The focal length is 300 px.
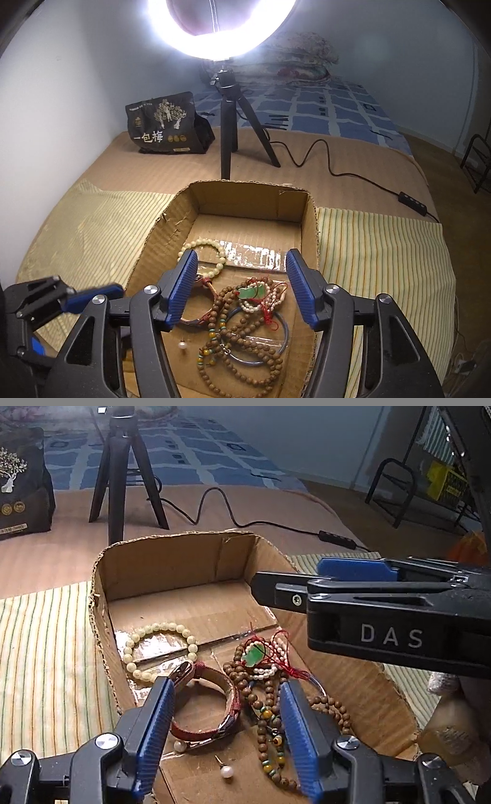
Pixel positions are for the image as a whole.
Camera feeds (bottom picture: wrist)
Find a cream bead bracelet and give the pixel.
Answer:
(159, 651)

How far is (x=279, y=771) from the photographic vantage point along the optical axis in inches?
7.16

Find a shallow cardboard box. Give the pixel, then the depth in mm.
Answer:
(170,560), 272 mm

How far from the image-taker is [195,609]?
0.279 m

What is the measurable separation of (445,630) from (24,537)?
0.442 metres

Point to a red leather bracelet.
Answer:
(204,716)

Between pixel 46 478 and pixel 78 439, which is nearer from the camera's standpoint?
pixel 46 478

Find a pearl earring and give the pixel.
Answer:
(225, 772)

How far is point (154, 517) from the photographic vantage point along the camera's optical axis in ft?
1.339

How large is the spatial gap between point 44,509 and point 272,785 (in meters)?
0.401

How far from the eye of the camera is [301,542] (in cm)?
44.5

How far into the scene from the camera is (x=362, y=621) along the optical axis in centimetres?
8.6

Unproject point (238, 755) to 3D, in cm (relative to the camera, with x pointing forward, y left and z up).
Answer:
(18.6, 0.3, -10.4)

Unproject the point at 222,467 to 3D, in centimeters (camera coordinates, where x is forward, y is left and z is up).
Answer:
(66.9, 5.2, 33.7)

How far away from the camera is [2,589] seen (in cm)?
24.1

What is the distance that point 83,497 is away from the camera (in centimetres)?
40.8

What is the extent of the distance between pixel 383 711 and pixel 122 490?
0.325 meters

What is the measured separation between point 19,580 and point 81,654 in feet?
0.451

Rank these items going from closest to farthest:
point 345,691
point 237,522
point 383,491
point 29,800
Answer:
1. point 29,800
2. point 345,691
3. point 237,522
4. point 383,491

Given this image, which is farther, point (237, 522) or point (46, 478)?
point (237, 522)

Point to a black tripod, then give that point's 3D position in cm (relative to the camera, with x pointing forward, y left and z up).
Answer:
(122, 467), at (27.1, 12.8, 14.8)

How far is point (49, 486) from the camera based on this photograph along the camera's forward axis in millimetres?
318
